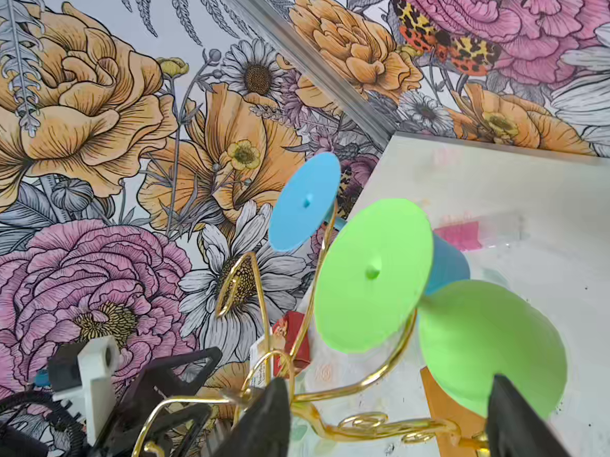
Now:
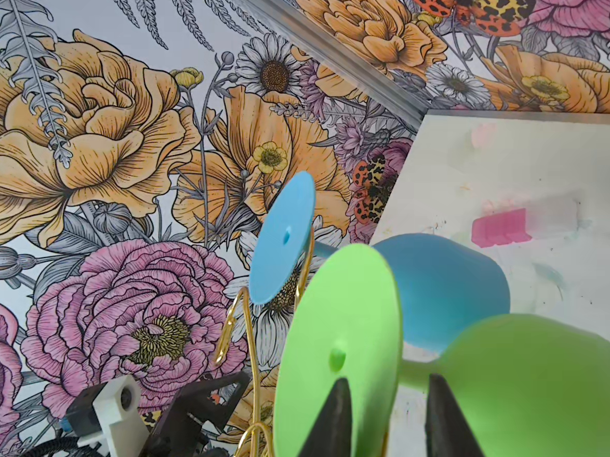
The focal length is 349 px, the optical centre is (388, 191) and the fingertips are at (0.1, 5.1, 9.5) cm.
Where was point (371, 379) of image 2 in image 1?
[405, 285]
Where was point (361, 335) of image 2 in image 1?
[396, 256]
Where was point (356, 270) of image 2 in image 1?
[393, 213]
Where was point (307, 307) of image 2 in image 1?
[346, 237]
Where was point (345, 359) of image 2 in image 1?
[378, 273]
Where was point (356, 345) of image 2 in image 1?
[390, 263]
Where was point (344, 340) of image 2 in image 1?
[378, 260]
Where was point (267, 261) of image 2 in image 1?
[288, 220]
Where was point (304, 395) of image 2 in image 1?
[342, 298]
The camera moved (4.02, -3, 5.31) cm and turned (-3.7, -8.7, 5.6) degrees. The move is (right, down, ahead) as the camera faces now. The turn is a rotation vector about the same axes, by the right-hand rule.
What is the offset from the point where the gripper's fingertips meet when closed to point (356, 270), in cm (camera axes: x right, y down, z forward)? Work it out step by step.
Match in image 1: (393, 213)
Lens distortion: small
With the camera's turn undone = (393, 213) rotated by (3.7, 8.7, -5.6) degrees = (447, 187)
Disparity in x = 447 - 356 = 91 px
Pixels from centre = 447 - 388 = 59 px
Depth = (focal length * move right - pixels from centre * move ahead) / disparity = (349 * 4.02 - 59 * 5.31) / 91 = (1402.98 - 313.29) / 91 = 1089.69 / 91 = 12.0 cm
Right of the camera: about -1.1 cm
Down from the camera: about 2.5 cm
From the fingertips = (right, down, depth) - fingertips = (-1.1, 2.5, 12.0) - (0.1, 5.1, 9.5) = (-1.2, -2.6, 2.5) cm
Between the fingers? no
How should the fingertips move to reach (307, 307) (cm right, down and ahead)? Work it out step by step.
Match in image 1: (346, 237)
Lens distortion: small
With the camera's turn undone = (346, 237) rotated by (3.7, 8.7, -5.6) degrees = (403, 215)
Disparity in x = 403 - 307 = 96 px
Pixels from centre = 403 - 388 = 15 px
Depth = (focal length * move right - pixels from centre * move ahead) / disparity = (349 * 4.02 - 15 * 5.31) / 96 = (1402.98 - 79.65) / 96 = 1323.33 / 96 = 13.8 cm
Right of the camera: about -3.2 cm
Down from the camera: about 4.3 cm
From the fingertips = (right, down, depth) - fingertips = (-3.2, 4.3, 13.8) - (0.1, 5.1, 9.5) = (-3.3, -0.8, 4.3) cm
Between the fingers? no
